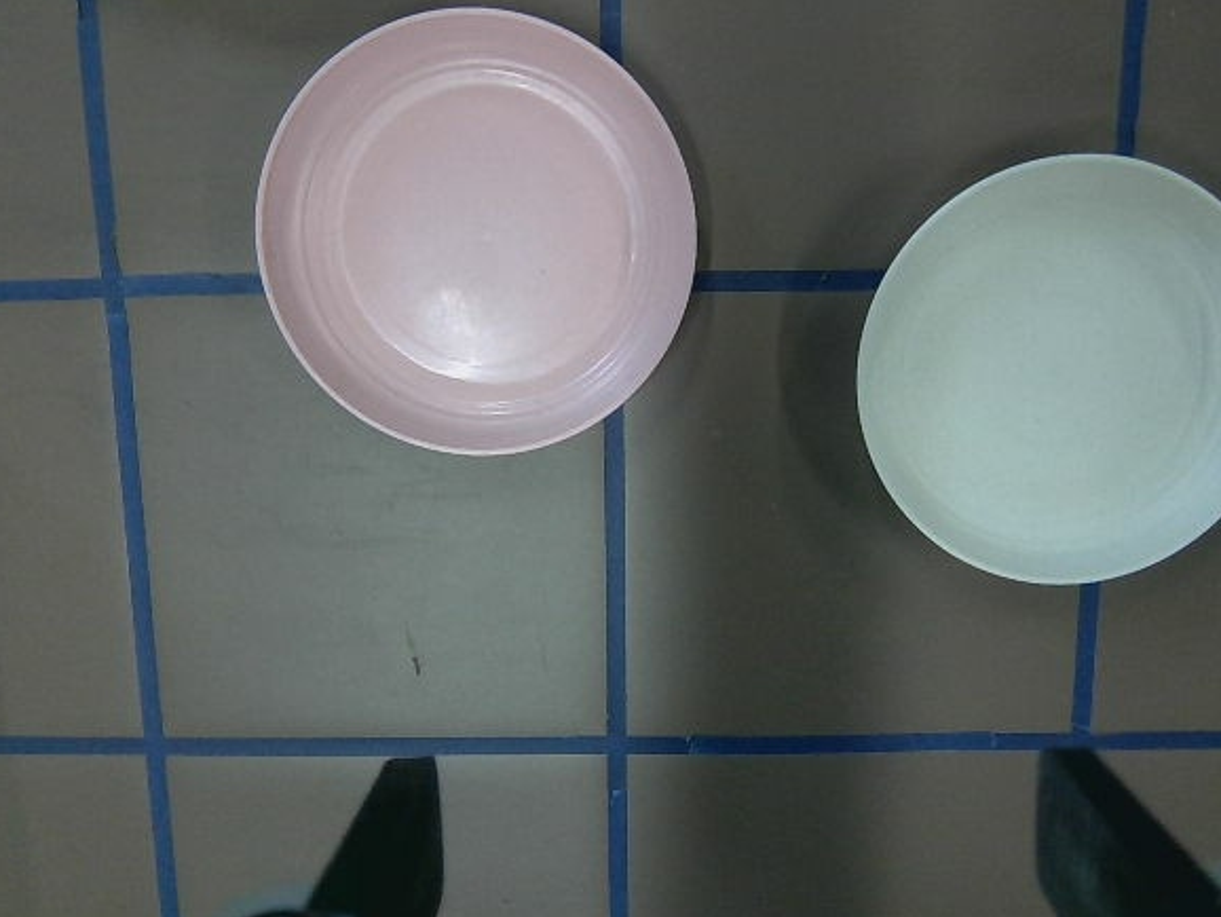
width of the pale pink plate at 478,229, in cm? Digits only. 20.2
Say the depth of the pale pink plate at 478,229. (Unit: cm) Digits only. 46.8
